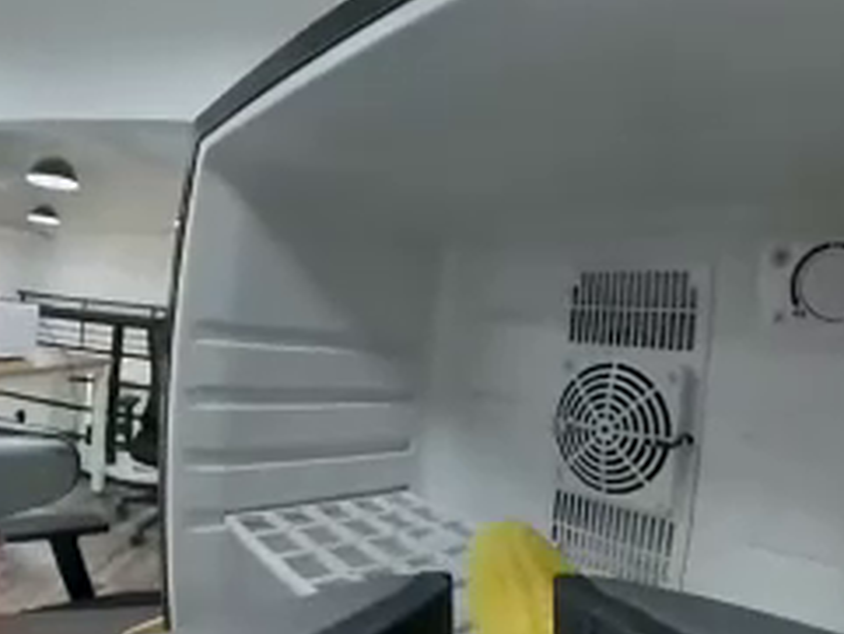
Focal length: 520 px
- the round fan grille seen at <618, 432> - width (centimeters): 7.9
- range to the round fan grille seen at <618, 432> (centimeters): 30.5
